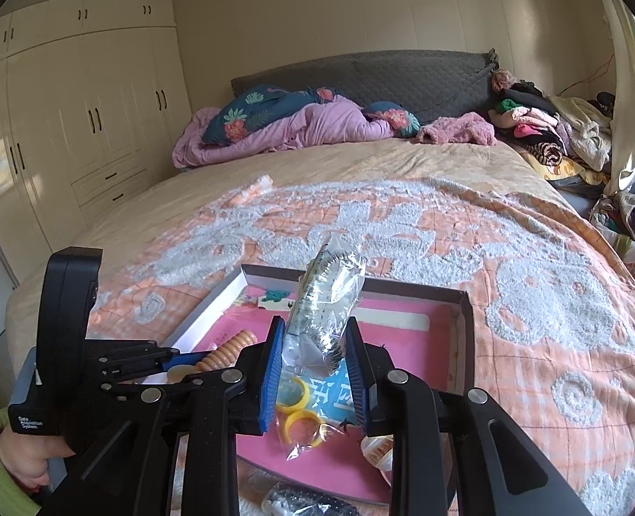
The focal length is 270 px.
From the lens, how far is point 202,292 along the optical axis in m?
0.382

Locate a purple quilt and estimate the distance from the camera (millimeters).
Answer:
(299, 129), 1336 millimeters

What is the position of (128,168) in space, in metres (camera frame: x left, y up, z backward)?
(1.656, 0.787, -1.849)

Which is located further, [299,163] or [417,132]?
[417,132]

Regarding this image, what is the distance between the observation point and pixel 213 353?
19.2 centimetres

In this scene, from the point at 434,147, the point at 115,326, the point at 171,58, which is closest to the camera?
the point at 115,326

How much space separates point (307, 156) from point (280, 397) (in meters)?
1.106

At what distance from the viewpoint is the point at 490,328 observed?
25.2 centimetres

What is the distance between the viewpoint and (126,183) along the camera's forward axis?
186.1 cm

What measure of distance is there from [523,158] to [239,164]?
58.55 inches

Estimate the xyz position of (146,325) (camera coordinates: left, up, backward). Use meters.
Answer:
(0.258, -0.101, -0.337)

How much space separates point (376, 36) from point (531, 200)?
1.853 m

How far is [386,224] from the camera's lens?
19.47 inches

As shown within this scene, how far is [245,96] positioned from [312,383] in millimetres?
1585

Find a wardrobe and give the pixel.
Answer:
(75,124)

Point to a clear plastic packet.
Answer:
[327,304]

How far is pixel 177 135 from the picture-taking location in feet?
7.473

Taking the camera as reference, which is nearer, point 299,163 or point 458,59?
point 299,163

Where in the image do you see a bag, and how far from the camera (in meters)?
[299, 418], 0.197 meters

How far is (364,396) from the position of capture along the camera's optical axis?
0.236 ft

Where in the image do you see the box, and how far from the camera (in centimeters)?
(463,321), 24.7 centimeters

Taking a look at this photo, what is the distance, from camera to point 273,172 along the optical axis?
99.8cm
